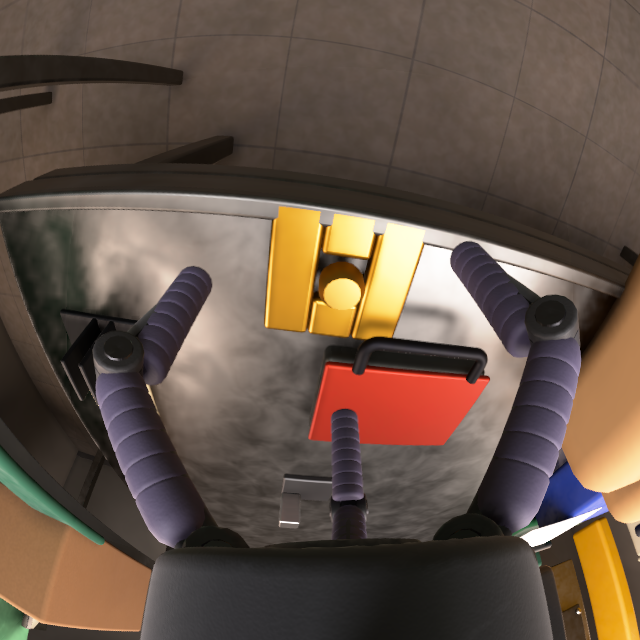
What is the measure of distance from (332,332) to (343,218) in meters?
0.106

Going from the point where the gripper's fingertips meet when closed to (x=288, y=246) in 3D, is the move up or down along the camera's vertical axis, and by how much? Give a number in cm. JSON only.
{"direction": "up", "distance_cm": 5.9}

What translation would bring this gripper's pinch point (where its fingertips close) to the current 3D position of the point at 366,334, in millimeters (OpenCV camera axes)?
(36, 10, 160)

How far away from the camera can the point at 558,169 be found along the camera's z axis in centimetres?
86.1

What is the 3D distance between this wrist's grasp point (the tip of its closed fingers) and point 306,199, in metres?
0.133

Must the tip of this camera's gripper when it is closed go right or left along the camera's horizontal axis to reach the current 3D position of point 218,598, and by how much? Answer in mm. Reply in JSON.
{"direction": "left", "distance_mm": 19}

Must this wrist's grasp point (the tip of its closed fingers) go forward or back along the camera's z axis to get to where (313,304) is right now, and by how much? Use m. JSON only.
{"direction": "forward", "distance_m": 0.143}

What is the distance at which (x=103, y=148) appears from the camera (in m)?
0.836

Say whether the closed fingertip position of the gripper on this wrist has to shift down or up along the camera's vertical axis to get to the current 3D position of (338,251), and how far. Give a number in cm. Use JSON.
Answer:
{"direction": "up", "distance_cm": 5.5}

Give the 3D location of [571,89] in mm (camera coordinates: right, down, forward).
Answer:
(877, -803, 672)

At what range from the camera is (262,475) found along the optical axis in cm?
49.9

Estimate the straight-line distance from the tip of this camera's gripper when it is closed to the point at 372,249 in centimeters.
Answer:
13.1

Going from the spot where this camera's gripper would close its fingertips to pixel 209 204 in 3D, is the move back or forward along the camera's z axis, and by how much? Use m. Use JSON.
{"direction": "forward", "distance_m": 0.088}

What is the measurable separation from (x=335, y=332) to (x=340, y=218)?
4.15 inches

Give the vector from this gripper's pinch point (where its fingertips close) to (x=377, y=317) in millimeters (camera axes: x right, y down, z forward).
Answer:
(44, -6, 148)

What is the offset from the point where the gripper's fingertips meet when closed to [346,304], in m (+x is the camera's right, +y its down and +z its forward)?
(0.014, -0.015, 0.117)

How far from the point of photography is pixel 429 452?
1.492 feet

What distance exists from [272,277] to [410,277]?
0.112 meters

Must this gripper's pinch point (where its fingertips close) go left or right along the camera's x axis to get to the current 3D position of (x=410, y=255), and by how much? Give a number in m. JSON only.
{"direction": "right", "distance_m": 0.064}

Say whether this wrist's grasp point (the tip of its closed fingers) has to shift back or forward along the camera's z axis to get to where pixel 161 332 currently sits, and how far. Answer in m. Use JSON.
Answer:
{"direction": "back", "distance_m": 0.048}
